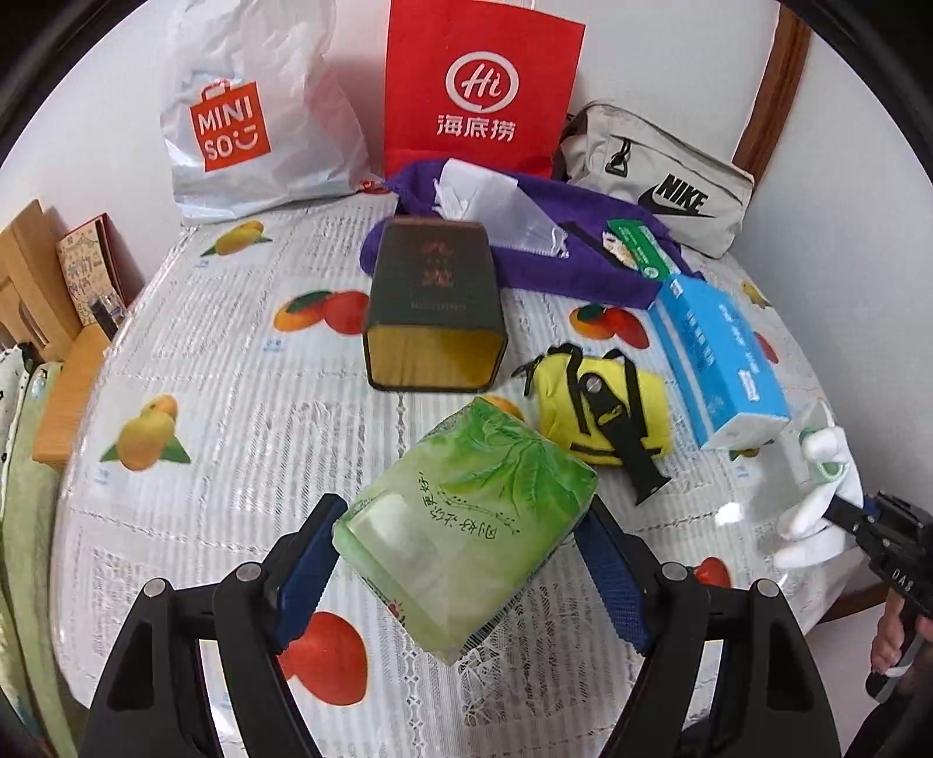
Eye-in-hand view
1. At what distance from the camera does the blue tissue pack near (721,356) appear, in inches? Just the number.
8.7
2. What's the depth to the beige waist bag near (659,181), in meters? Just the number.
0.380
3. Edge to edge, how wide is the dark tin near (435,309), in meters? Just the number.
0.075
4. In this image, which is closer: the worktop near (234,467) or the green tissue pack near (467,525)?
green tissue pack
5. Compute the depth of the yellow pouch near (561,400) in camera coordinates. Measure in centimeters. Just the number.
21.8
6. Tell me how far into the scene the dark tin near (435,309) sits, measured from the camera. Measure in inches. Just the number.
7.5
